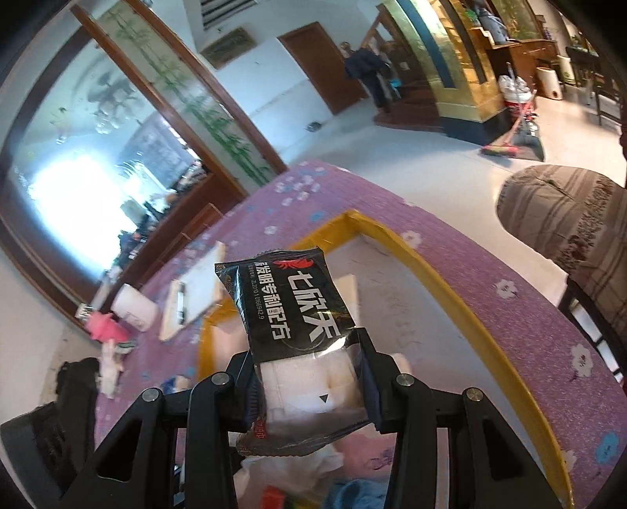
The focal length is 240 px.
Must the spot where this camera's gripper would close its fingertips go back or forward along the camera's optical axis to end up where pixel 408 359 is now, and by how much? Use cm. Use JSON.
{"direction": "forward", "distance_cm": 3.1}

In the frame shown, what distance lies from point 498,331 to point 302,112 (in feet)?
15.485

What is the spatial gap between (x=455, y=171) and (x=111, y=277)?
231.1cm

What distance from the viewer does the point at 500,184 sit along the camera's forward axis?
3.361 ft

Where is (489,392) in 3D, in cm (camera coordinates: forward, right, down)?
(10.6, 11.5, 7.8)

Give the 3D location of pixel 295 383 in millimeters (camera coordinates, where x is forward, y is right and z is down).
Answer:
(88, -6, 45)

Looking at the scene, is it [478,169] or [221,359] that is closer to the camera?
[221,359]

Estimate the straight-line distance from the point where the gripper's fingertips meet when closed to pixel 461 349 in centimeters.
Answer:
10.7

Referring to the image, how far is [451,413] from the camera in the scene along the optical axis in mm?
60

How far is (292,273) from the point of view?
5.10 inches

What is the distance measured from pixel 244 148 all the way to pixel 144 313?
0.995 metres

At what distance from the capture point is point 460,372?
0.420 feet

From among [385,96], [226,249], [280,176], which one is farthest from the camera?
[385,96]

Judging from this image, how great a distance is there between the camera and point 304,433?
3.18 inches

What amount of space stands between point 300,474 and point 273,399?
3.25 inches

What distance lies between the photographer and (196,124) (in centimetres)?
96.7

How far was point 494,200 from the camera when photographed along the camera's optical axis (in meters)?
0.995

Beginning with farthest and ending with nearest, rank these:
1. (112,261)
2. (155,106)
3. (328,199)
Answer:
(112,261), (155,106), (328,199)

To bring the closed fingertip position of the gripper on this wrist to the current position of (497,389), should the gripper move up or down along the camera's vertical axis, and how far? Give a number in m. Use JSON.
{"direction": "down", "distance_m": 0.039}

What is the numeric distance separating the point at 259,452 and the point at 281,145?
457.4 cm

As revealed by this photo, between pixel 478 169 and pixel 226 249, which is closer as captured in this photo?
pixel 226 249

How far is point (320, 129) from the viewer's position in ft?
12.372

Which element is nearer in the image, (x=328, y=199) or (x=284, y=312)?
(x=284, y=312)

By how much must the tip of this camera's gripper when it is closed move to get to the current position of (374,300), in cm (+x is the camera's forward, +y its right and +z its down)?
(8.3, 5.8, -0.9)

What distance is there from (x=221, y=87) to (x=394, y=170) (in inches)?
54.77

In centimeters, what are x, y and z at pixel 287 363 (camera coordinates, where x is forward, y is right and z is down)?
(9.2, -0.9, 3.7)

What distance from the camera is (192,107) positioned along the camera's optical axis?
908 millimetres
